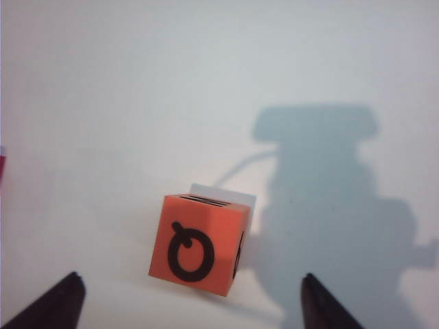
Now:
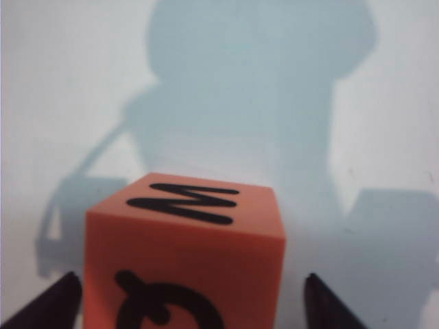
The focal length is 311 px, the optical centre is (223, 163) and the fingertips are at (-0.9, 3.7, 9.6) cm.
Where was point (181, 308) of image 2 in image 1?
[197, 240]
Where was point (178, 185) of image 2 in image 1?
[202, 198]
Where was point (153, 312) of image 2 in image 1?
[185, 241]
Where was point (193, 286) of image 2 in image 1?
[202, 228]
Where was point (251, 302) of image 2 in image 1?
[227, 238]
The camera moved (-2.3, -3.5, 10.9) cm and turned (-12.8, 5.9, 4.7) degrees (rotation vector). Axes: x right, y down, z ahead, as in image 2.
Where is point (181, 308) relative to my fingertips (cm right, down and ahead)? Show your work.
Match in image 1: (197, 240)
Lens distortion: small
With the camera's turn undone = (197, 240) rotated by (12.8, -5.9, -4.7) degrees = (169, 173)
Disparity in y = 173 − 308 = -135 px
Pixels from centre = 173 − 163 = 10 px
Depth = (focal length × move down − pixels from centre × move ahead) ÷ disparity = (311 × (-3.5) − 10 × 10.9) ÷ (-135) = (-1088.5 − 109) ÷ (-135) = -1197.5 ÷ (-135) = 8.9 cm
Right of the camera = (x − centre x) × depth ÷ focal length = (181 − 223) × 8.9 ÷ 311 = -1.2 cm
Down from the camera = (y − centre y) × depth ÷ focal length = (308 − 163) × 8.9 ÷ 311 = 4.1 cm
From the fingertips = (right, down, depth) − fingertips = (-1.2, 4.1, 8.9) − (-0.9, 3.7, 9.6) = (-0.3, 0.4, -0.7) cm
Would closing now pinch that exact spot? yes
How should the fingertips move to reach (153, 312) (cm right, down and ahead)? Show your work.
Match in image 1: (185, 241)
Lens distortion: small
With the camera's turn undone = (185, 241) rotated by (12.8, -5.9, -4.7) degrees = (157, 175)
Disparity in y = 175 − 312 = -137 px
Pixels from centre = 175 − 163 = 12 px
Depth = (focal length × move down − pixels from centre × move ahead) ÷ disparity = (311 × (-3.5) − 12 × 10.9) ÷ (-137) = (-1088.5 − 130.8) ÷ (-137) = -1219.3 ÷ (-137) = 8.9 cm
Right of the camera = (x − centre x) × depth ÷ focal length = (153 − 223) × 8.9 ÷ 311 = -2.0 cm
Down from the camera = (y − centre y) × depth ÷ focal length = (312 − 163) × 8.9 ÷ 311 = 4.3 cm
From the fingertips = (right, down, depth) − fingertips = (-2.0, 4.3, 8.9) − (-0.9, 3.7, 9.6) = (-1.1, 0.6, -0.7) cm
Would closing now pinch that exact spot? yes
